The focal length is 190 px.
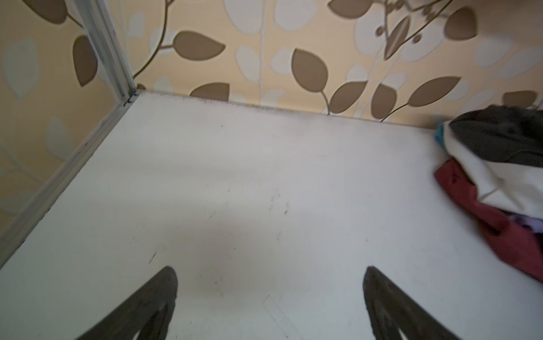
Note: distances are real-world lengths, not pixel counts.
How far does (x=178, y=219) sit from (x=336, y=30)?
1.458ft

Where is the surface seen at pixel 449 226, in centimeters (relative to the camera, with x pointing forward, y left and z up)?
(32.8, -31.0, -9.4)

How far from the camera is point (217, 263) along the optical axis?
0.236 metres

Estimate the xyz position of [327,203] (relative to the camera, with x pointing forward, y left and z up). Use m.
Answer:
(0.318, -0.094, -0.055)

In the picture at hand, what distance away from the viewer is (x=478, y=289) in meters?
0.267

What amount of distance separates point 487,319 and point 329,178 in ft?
0.855

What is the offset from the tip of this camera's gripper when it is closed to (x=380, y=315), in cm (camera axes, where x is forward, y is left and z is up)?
(-1.2, -4.8, -0.8)

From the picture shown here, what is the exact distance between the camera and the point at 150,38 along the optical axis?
1.302 ft

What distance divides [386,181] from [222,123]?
1.159 feet

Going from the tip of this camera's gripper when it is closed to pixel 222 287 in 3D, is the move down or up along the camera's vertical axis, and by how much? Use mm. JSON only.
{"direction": "down", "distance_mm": 78}

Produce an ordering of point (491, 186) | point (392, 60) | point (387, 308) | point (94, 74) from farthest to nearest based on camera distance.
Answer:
point (392, 60) → point (94, 74) → point (491, 186) → point (387, 308)

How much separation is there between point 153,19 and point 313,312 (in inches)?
21.16

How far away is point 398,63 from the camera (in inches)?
17.35

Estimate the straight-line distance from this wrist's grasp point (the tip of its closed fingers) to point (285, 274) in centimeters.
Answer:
16.5

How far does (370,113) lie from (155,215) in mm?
552

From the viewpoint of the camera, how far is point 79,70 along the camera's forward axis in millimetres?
344

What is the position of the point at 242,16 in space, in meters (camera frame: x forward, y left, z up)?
(0.375, 0.057, 0.281)

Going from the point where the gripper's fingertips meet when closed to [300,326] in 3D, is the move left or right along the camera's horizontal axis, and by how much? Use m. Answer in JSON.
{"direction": "right", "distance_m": 0.033}

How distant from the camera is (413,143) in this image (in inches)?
18.66

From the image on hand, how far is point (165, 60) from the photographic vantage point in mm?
425

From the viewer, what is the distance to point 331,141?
428mm

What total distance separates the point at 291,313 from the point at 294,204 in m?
0.136

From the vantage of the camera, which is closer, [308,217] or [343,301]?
[343,301]

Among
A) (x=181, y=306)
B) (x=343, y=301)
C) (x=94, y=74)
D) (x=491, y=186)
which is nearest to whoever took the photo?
(x=181, y=306)

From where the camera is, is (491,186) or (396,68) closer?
(491,186)

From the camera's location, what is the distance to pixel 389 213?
0.326 meters

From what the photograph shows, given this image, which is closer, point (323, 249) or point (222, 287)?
point (222, 287)
